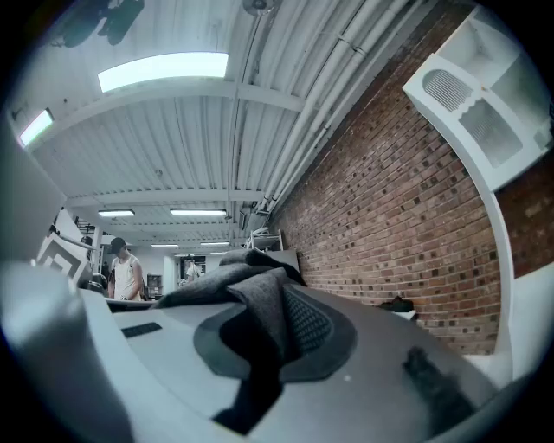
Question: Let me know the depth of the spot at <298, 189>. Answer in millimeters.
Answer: It's roughly 2148 millimeters from the lens.

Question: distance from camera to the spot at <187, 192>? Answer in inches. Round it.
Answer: Somewhere near 92 inches.

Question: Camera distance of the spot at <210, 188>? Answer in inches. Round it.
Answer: It's 98 inches away.

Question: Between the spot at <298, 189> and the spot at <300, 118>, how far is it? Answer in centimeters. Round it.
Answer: Around 116 centimeters.

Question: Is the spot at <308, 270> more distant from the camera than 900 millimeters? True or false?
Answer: True

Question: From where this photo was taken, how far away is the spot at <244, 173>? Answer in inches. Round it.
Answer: About 90 inches.

